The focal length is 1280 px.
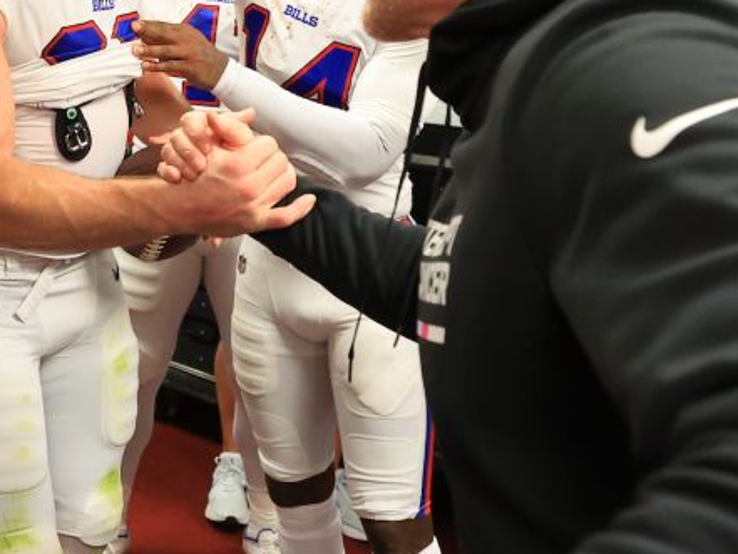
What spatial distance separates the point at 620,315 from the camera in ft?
2.17

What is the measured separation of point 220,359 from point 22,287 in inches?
86.0

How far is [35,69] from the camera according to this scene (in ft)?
6.83

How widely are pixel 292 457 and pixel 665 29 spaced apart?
7.12 feet

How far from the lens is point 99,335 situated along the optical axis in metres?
2.23

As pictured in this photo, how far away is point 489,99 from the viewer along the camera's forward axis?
3.38 ft

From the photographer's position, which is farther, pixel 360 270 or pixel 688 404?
pixel 360 270

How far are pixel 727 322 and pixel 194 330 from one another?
4.15m

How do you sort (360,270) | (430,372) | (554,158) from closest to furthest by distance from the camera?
1. (554,158)
2. (430,372)
3. (360,270)

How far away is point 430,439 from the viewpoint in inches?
108

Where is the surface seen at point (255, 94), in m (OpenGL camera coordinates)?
(-0.23, 0.36, -2.51)

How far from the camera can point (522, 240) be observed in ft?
2.65

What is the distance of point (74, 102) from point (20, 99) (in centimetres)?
9

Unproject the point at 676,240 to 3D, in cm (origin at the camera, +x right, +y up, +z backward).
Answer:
(15, 2, -64)

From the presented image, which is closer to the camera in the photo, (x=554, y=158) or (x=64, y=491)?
(x=554, y=158)

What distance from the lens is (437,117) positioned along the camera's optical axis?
3739 mm

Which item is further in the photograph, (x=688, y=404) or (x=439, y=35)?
(x=439, y=35)

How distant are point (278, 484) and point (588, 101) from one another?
221 centimetres

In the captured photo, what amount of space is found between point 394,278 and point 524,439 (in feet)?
2.14

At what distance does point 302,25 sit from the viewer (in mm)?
2964

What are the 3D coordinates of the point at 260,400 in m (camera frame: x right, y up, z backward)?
(-0.24, -0.27, -2.82)

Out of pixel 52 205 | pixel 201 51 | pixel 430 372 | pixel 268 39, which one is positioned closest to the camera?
pixel 430 372

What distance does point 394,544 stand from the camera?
8.89 ft
